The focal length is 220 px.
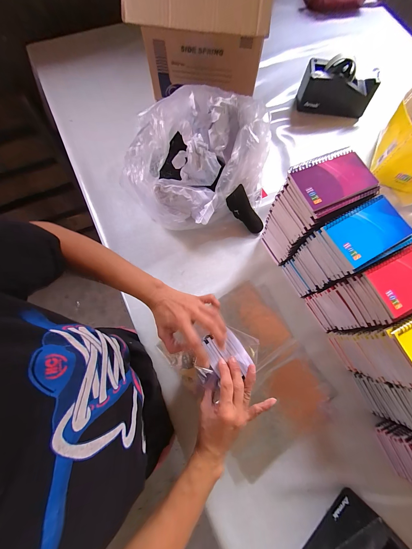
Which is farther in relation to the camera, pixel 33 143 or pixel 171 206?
pixel 33 143

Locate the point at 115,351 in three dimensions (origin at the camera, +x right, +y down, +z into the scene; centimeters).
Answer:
(-11.3, 10.0, 26.8)

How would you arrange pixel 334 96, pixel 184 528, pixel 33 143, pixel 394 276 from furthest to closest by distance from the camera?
pixel 33 143 → pixel 334 96 → pixel 394 276 → pixel 184 528

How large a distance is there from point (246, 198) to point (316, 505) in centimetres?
65.3

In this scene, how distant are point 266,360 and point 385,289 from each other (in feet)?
0.852

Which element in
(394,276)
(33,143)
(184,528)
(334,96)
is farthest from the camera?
(33,143)

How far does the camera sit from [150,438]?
1.644 feet

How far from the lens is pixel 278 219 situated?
1.442 ft

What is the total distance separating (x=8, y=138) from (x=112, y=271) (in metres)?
0.983

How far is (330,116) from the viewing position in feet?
2.234

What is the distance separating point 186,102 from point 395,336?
1.889ft

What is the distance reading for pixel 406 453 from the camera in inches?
13.62

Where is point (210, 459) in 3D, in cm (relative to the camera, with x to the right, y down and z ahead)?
(0.7, 26.4, 28.3)

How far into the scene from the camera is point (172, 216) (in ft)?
1.590

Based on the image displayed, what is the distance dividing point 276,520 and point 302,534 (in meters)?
0.050

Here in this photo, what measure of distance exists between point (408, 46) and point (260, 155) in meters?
0.850

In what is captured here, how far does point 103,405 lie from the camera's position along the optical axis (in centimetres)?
22.0

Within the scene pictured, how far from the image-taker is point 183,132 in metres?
0.505

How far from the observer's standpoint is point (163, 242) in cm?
53.9

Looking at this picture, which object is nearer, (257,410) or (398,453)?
(257,410)

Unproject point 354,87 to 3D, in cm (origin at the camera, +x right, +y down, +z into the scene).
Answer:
(41.3, -51.2, 63.0)

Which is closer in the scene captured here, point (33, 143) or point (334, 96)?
point (334, 96)

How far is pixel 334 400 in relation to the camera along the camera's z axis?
0.445 m
